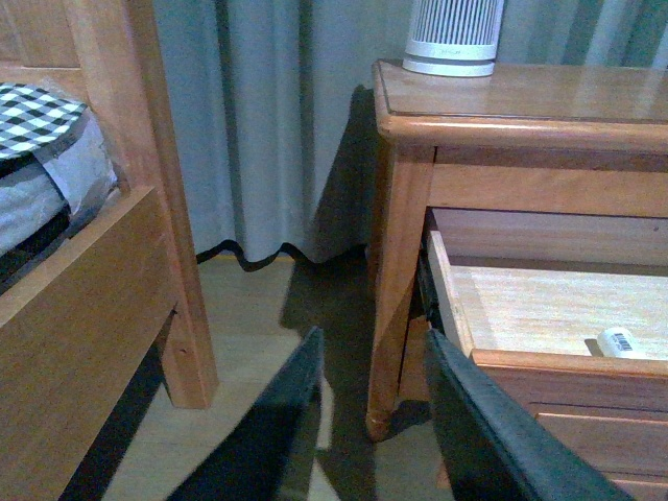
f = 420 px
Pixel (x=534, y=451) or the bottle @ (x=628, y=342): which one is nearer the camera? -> Pixel (x=534, y=451)
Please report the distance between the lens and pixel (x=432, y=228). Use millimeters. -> Approx. 409 mm
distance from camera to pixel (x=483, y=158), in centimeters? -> Approx. 38.2 cm
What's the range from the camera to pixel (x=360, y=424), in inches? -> Approx. 25.6 in
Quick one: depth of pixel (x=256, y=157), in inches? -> Approx. 34.0 in
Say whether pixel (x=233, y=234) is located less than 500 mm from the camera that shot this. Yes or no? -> No
